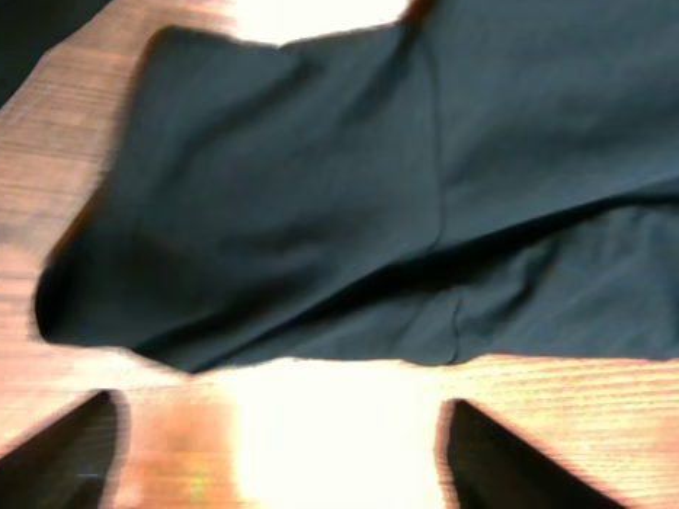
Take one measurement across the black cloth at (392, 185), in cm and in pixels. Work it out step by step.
Real span: about 13.4 cm
Endpoints: (391, 26), (394, 357)
Span in pixels = sqrt((394 - 391)^2 + (357 - 26)^2) = 331 px
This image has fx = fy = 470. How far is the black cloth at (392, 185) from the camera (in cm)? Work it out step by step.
Depth = focal length * real span / span in pixels = 470 * 13.4 / 331 = 19.0 cm
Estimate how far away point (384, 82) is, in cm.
16.0
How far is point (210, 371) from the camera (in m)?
0.213
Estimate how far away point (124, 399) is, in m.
0.215
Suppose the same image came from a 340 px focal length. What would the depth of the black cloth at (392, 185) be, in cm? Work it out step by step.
Depth = focal length * real span / span in pixels = 340 * 13.4 / 331 = 13.8 cm
